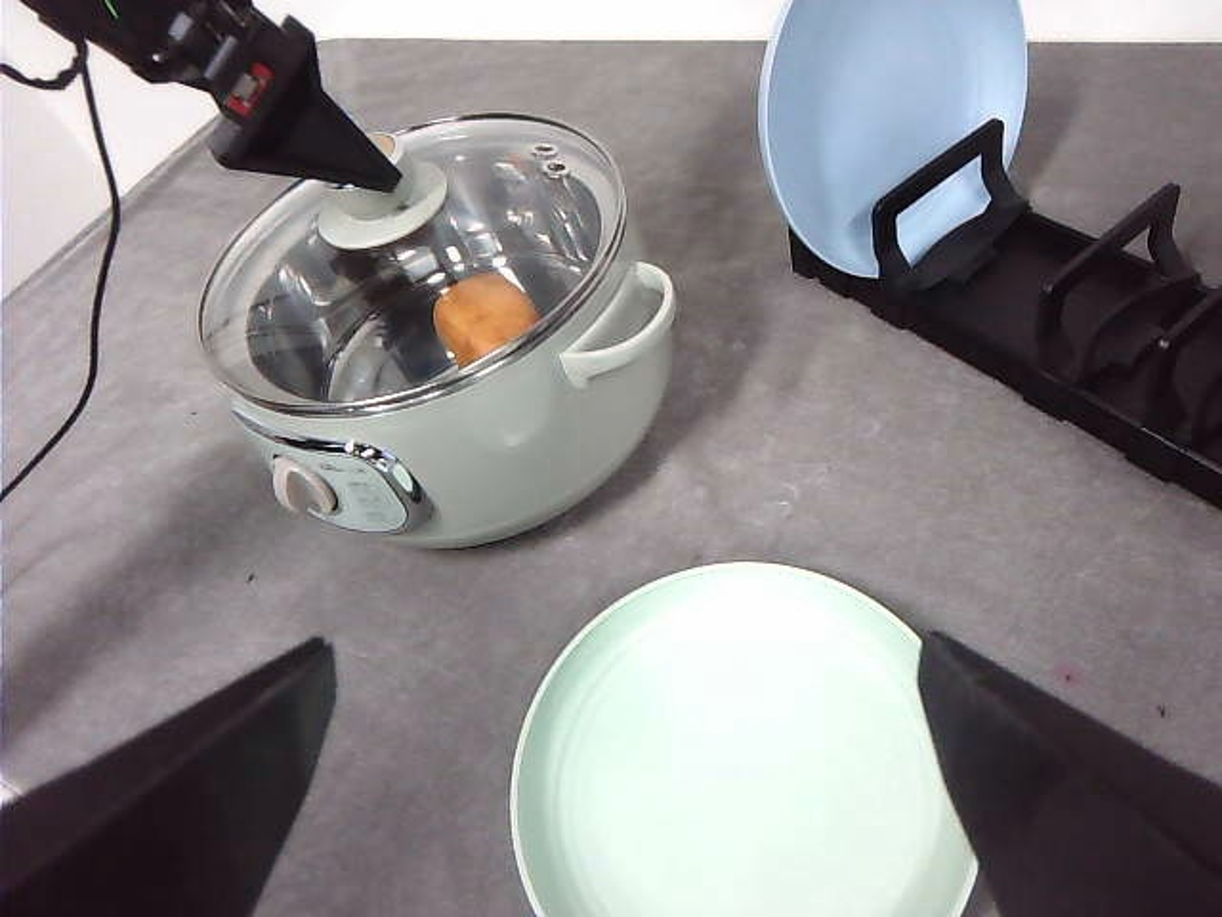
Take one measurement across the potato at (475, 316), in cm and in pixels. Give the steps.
True size ~ 5.6 cm
Edges: (439, 337), (522, 290)
Apparent size = sqrt((522 - 439)**2 + (337 - 290)**2) = 95 px
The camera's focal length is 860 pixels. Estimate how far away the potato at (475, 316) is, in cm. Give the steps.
Depth = focal length * true size / apparent size = 860 * 5.6 / 95 = 50.7 cm
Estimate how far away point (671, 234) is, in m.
0.646
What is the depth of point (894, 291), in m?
0.522
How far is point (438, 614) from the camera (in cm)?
48.1
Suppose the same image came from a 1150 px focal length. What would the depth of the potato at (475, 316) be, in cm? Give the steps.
Depth = focal length * true size / apparent size = 1150 * 5.6 / 95 = 67.8 cm
